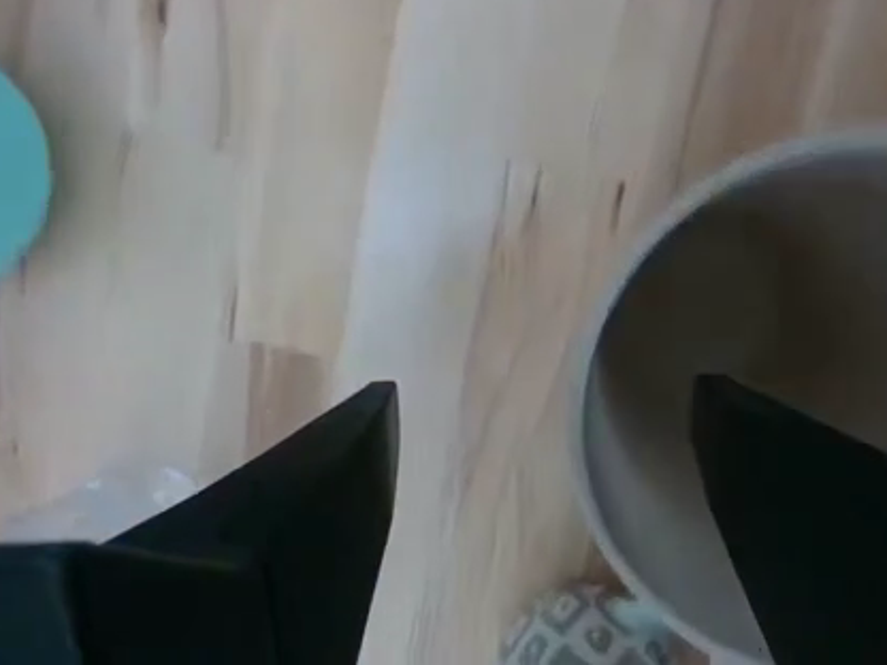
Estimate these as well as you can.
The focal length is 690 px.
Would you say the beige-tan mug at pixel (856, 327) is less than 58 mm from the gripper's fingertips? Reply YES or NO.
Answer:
NO
